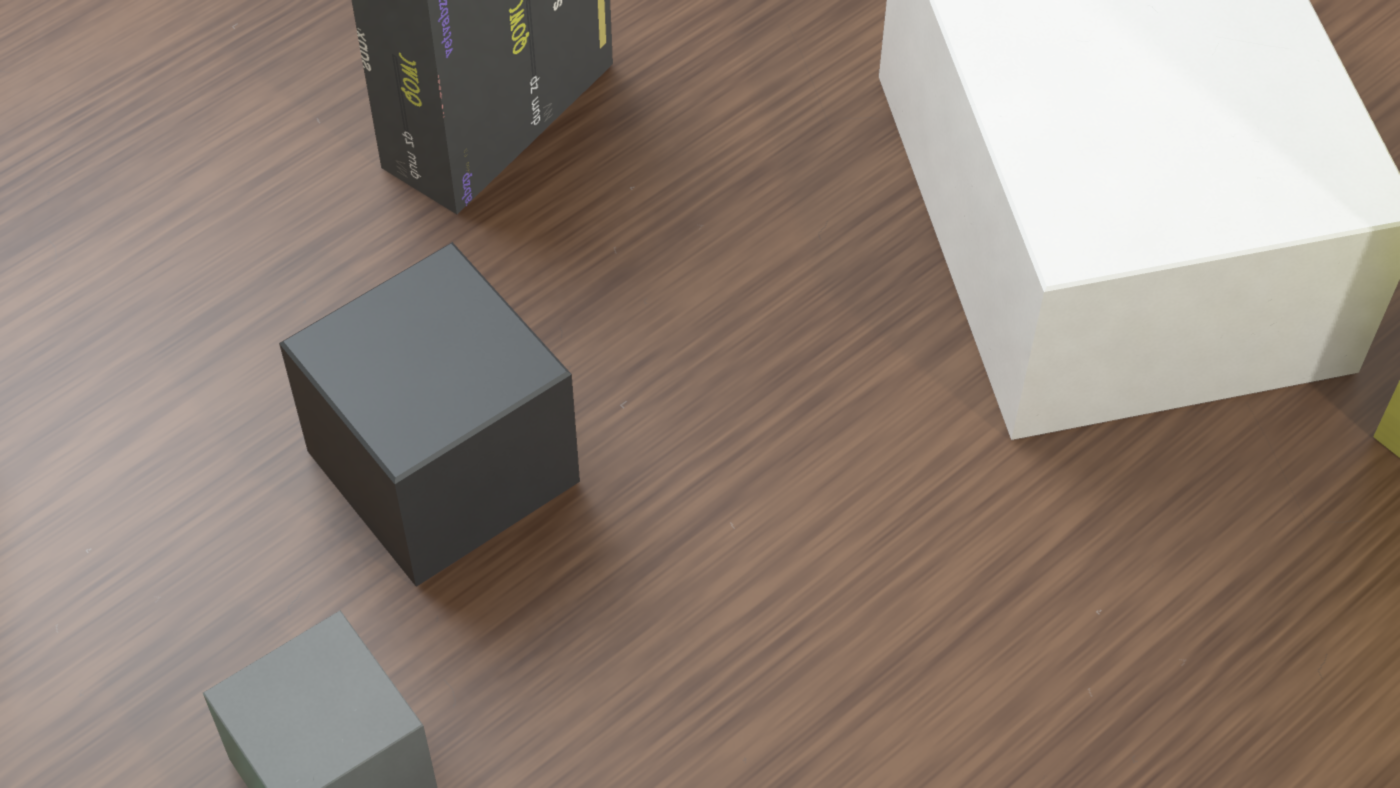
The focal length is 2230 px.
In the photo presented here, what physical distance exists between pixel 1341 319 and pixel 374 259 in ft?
0.79

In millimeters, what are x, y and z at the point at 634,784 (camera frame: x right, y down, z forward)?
(-15, 87, 494)

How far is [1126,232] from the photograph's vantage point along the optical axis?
1.650 ft

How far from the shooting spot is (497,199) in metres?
0.59

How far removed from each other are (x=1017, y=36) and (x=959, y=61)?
17 millimetres

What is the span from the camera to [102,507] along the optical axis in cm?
53.4

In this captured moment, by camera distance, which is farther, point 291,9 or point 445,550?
point 291,9

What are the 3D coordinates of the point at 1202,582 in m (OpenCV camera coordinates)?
(0.118, 0.044, 0.523)

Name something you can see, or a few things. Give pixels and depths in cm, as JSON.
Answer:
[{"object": "block", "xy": [434, 411], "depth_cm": 49.3}]

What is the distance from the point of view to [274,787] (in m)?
0.46

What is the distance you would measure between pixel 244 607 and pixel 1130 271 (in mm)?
217

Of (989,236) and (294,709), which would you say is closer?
(294,709)

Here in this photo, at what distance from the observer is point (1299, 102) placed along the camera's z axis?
0.53m

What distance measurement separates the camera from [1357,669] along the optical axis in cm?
51.1

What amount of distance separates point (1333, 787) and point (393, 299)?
238mm

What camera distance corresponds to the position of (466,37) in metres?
0.54

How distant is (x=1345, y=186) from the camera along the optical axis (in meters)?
0.51

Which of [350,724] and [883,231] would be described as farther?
[883,231]
